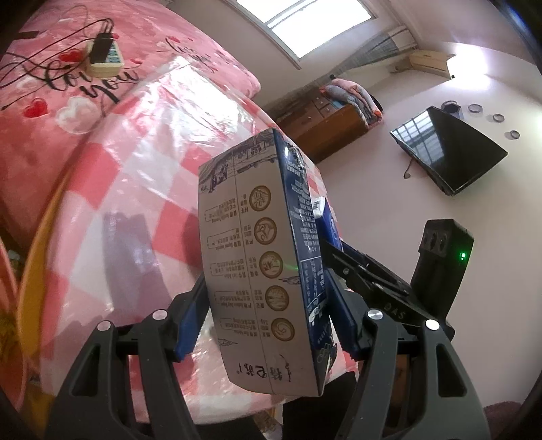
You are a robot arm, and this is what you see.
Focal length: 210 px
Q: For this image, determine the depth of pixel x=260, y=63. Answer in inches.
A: Approximately 79.4 in.
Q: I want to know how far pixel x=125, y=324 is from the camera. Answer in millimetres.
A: Close to 103 mm.
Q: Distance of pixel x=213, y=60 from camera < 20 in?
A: nope
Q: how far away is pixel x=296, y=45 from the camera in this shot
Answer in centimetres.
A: Around 191.3 cm.
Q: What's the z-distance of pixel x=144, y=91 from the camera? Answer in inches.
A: Depth: 8.1 in.
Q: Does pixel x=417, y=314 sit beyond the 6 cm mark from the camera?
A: yep
